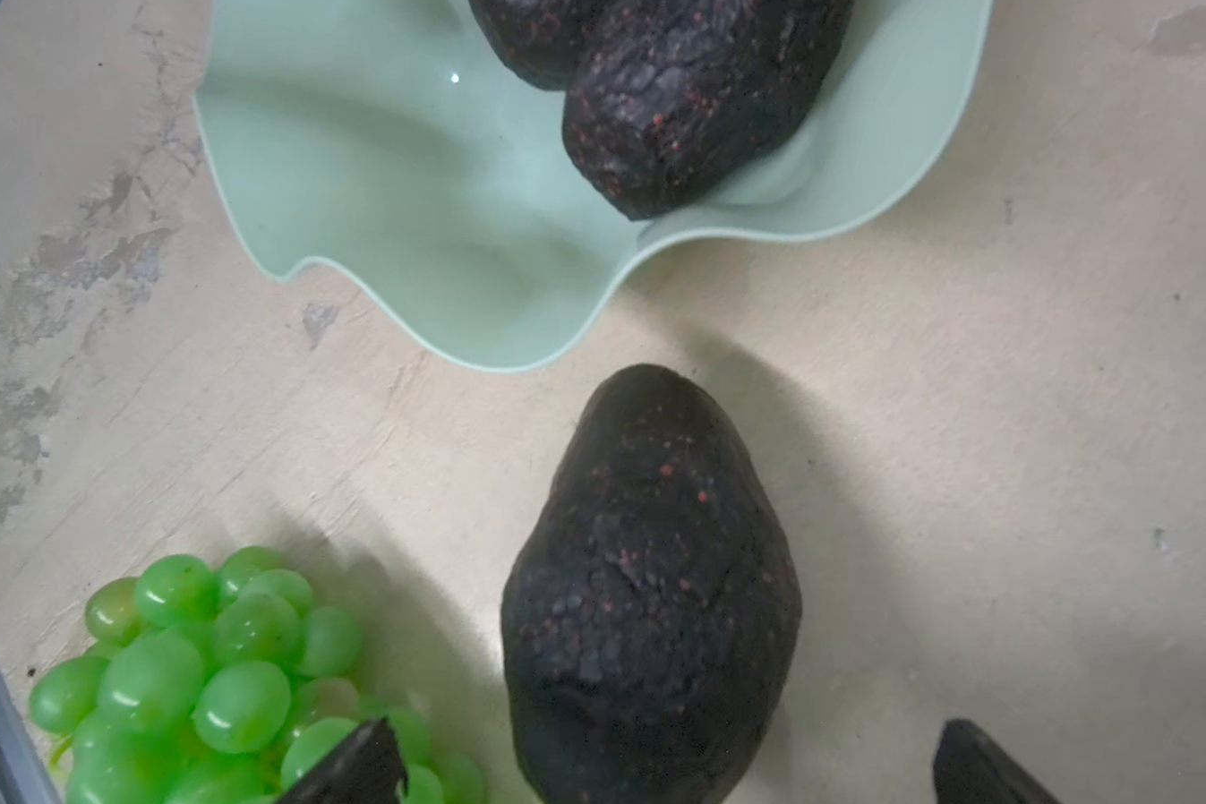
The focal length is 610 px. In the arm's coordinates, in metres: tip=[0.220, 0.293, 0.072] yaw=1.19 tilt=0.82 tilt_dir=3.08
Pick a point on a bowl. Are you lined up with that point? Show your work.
Bowl: pixel (373, 167)
Going straight down, the gripper lands at: (680, 749)
Offset right in the picture ≈ -0.098 m
Offset up in the picture ≈ 0.142 m
Picture right, in the arm's axes = (cos(yaw), sin(yaw)) = (cos(1.19), sin(1.19)) = (0.372, 0.928)
Picture up, in the arm's axes = (-sin(yaw), cos(yaw)) = (-0.928, 0.372)
Move = offset right × picture right + offset up × picture up = -0.098 × (0.372, 0.928) + 0.142 × (-0.928, 0.372) = (-0.168, -0.038) m
New position = tip + move = (0.220, 0.293) + (-0.168, -0.038) = (0.052, 0.255) m
Distance to move = √((-0.168)² + (-0.038)²) = 0.172 m
Lined up (within 0.02 m)? 0.172 ≥ 0.02, so no
